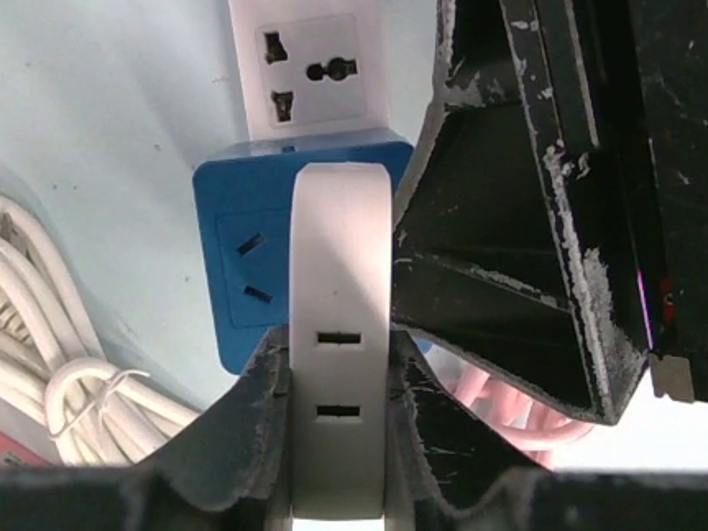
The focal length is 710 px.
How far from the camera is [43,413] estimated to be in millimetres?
266

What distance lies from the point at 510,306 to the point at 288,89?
126mm

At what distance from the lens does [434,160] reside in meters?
0.139

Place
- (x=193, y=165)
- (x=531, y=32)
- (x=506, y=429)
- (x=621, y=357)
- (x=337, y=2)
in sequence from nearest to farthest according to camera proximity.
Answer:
(x=531, y=32)
(x=621, y=357)
(x=337, y=2)
(x=506, y=429)
(x=193, y=165)

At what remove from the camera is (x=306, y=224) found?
11.5 cm

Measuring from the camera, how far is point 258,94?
239mm

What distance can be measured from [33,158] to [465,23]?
0.718 feet

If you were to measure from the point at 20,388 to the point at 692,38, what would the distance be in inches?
9.85

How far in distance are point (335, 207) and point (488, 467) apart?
0.053 metres

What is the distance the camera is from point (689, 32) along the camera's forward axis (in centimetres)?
8.9

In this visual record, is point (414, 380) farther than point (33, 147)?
No

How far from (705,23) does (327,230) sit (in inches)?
2.38

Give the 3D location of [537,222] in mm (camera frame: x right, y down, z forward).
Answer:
(35, -8, 135)

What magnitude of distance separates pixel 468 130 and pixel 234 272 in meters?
0.082

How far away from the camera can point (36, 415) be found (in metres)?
0.267

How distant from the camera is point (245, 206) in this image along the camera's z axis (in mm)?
185

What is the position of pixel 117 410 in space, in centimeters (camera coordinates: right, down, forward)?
(-9.0, 5.5, 26.9)

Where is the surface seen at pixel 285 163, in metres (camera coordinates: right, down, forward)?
(-0.018, -0.026, 0.182)

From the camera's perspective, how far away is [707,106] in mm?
92

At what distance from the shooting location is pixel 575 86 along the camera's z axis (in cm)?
10.1

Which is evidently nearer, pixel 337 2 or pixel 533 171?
pixel 533 171

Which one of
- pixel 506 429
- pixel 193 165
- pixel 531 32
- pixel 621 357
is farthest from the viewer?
pixel 193 165

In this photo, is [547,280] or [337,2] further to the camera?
[337,2]
